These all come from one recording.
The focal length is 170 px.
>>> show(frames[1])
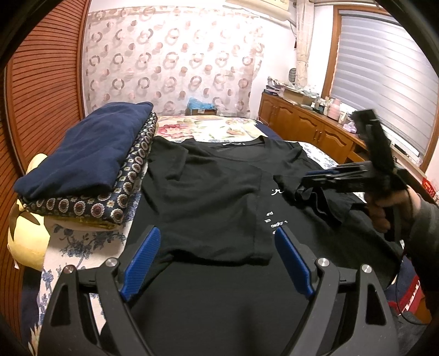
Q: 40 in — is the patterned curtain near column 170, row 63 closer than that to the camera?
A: no
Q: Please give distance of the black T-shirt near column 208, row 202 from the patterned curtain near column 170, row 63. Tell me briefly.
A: 78.2 in
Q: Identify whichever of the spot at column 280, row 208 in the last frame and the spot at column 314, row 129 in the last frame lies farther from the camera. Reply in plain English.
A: Probably the spot at column 314, row 129 in the last frame.
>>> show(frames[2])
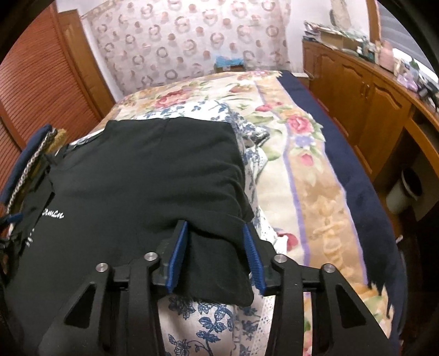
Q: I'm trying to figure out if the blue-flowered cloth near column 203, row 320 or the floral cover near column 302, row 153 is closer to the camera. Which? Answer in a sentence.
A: I'd say the blue-flowered cloth.
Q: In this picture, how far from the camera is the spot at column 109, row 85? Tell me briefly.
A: Looks like 66.3 in.
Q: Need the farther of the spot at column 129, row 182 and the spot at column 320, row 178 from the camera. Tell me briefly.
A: the spot at column 320, row 178
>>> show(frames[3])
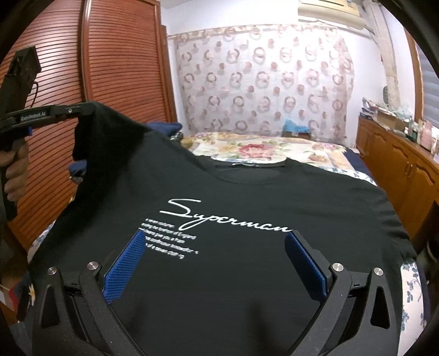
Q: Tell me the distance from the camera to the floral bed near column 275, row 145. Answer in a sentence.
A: I'd say 48.0 in.
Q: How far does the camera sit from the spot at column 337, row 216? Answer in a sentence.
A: That's 7.9 in.
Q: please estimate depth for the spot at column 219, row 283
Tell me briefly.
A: Looks like 5.9 in.
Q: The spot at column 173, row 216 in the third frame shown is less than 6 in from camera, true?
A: no
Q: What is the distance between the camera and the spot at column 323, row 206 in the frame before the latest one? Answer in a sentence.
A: The depth is 14.5 in.
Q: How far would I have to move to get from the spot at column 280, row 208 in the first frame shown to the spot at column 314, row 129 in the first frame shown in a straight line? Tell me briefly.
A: About 60.0 in.
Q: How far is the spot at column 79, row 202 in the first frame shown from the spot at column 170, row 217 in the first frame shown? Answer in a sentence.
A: My estimate is 4.4 in.
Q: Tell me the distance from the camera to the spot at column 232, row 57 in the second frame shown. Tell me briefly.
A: Around 58.2 in.
